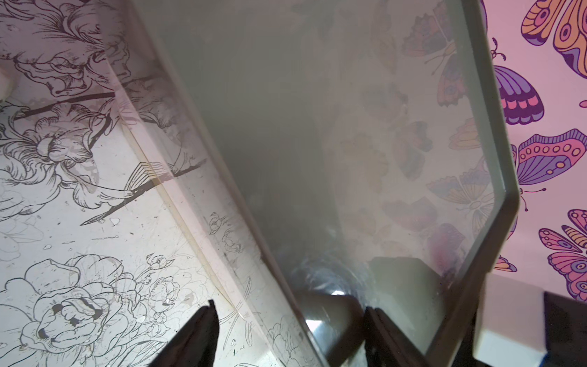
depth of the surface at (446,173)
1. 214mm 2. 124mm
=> 2
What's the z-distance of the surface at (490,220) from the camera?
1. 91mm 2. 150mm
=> 2
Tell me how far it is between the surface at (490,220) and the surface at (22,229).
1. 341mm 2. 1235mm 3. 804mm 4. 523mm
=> 1
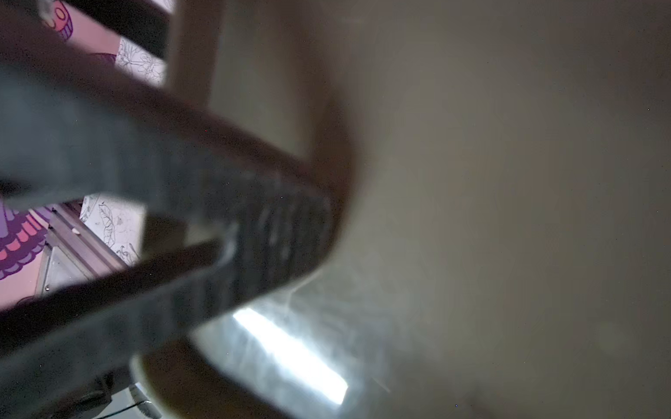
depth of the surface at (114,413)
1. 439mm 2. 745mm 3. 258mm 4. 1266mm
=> 1
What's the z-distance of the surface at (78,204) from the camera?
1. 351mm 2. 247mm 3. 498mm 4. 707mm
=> 3
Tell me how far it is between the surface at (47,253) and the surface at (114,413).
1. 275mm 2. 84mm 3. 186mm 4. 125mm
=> 1
